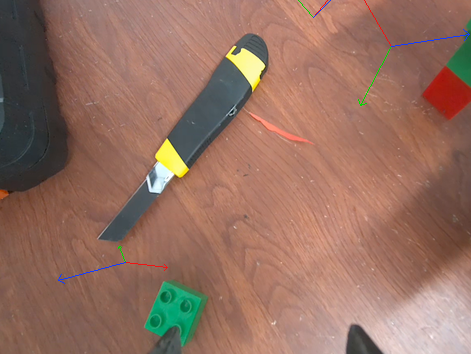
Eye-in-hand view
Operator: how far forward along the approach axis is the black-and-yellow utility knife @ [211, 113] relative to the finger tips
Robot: About 17.4 centimetres along the axis.
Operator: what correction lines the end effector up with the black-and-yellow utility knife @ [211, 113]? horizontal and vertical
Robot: Translate 4.8 centimetres to the left and 2.8 centimetres up.
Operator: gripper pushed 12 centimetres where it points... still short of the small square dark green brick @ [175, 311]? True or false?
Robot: false
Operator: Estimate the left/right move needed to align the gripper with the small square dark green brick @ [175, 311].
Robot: I'd say 6.4 centimetres to the left.
